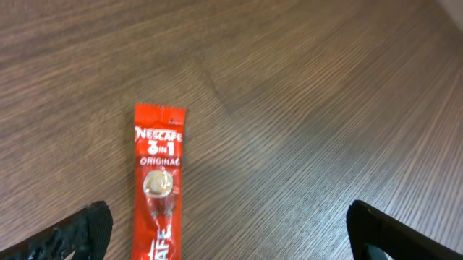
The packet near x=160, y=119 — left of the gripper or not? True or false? true
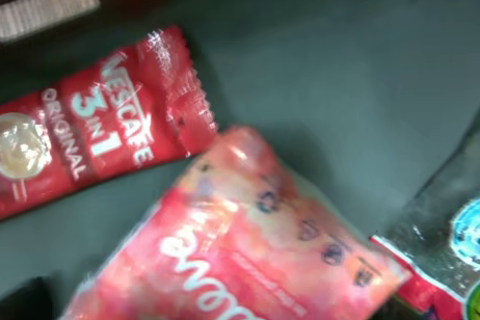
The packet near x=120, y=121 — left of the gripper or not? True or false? true
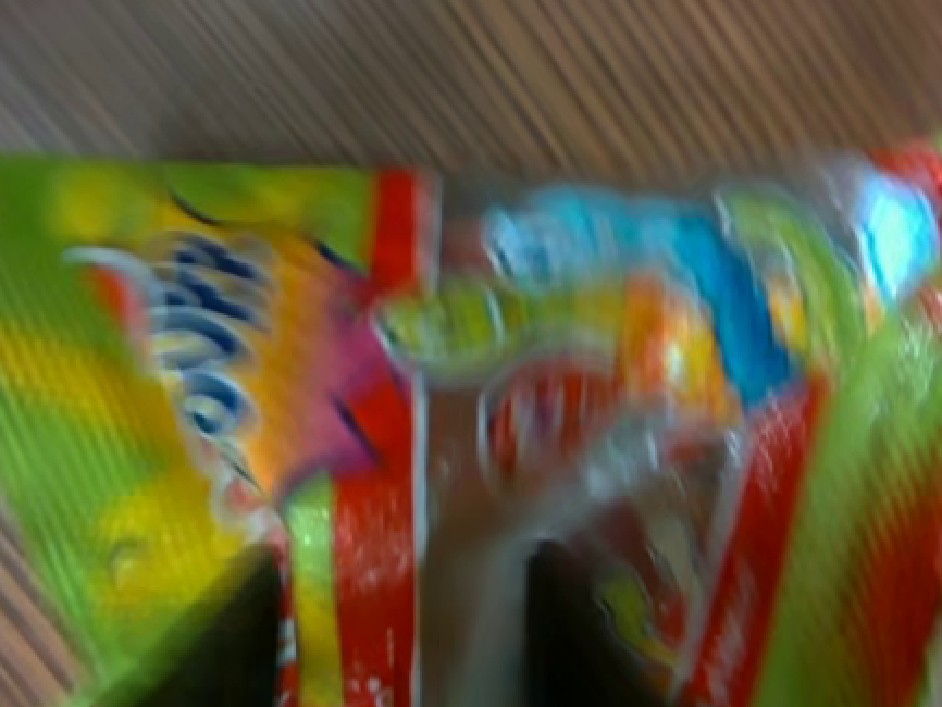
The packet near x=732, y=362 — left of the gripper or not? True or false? false
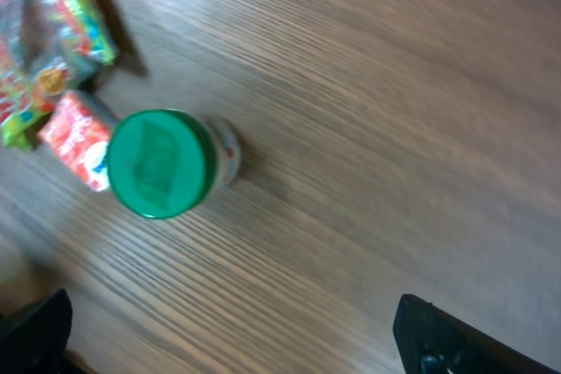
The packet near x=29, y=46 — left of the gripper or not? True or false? true
